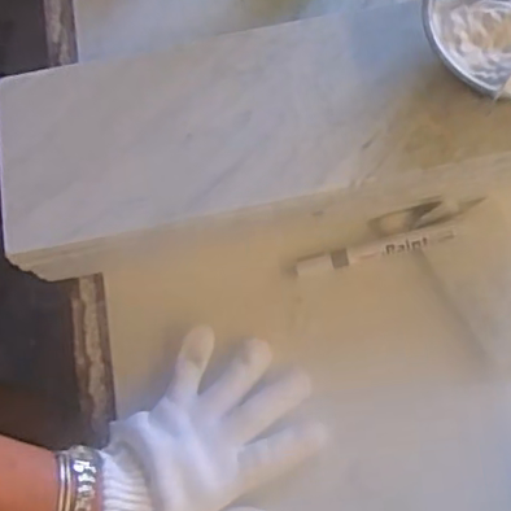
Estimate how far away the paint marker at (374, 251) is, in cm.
58.6
